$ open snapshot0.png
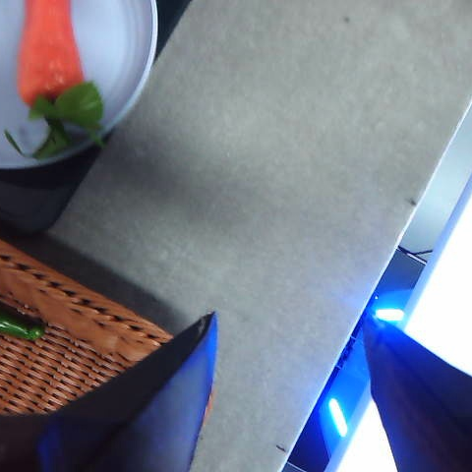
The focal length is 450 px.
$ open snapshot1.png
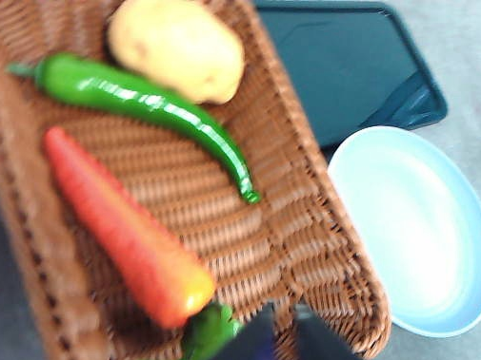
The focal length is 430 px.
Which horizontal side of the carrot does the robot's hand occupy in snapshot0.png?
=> Right
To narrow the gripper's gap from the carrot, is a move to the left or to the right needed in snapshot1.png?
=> Left
